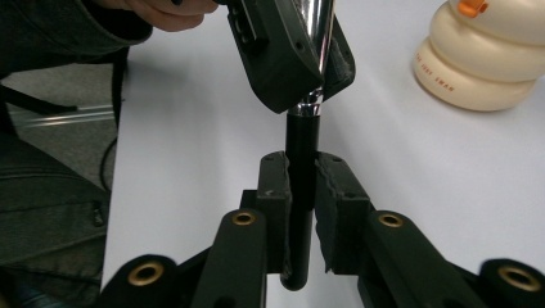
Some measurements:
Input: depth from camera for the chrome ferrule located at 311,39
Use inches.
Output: I'd estimate 3.5 inches.
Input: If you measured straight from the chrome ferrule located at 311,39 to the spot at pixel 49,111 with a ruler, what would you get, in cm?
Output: 119.2 centimeters
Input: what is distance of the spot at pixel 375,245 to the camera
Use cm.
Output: 6.2 centimeters.
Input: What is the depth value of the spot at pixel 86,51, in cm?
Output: Around 20.5 centimeters.
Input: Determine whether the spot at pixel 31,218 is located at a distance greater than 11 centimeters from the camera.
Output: Yep.
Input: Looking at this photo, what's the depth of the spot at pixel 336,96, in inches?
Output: About 10.1 inches.
